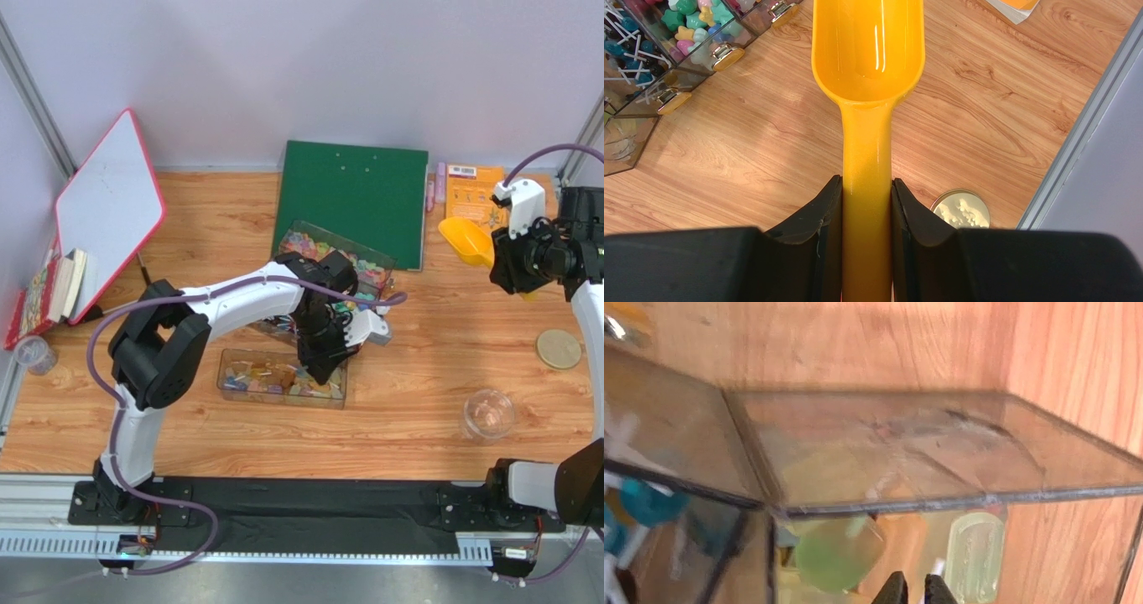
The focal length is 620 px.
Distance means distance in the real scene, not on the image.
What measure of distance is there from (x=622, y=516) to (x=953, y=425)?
8.1cm

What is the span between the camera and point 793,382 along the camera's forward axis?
15.7 cm

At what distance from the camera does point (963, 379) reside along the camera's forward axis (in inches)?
6.70

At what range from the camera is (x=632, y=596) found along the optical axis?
15.3cm

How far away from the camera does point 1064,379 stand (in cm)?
18.0

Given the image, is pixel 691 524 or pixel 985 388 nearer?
pixel 691 524

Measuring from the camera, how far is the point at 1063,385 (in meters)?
0.180

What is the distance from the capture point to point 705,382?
0.151 meters

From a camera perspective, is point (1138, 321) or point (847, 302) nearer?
point (847, 302)

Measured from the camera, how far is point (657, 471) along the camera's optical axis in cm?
10.1

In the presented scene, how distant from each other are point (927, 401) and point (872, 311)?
0.087ft

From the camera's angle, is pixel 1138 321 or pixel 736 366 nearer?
pixel 736 366

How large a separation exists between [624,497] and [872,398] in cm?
6.3

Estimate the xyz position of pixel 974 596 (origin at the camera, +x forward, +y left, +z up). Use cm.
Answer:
(19.3, -3.3, -4.6)

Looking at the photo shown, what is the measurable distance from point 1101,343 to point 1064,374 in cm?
1.4

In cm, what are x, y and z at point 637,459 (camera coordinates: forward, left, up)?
(10.2, 3.8, -0.1)

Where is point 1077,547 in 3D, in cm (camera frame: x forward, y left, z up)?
(20.4, -7.0, -3.3)

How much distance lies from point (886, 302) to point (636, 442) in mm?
75

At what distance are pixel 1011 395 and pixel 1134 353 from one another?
0.042 meters

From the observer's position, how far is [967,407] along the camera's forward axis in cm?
16.4

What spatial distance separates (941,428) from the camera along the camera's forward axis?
5.96 inches
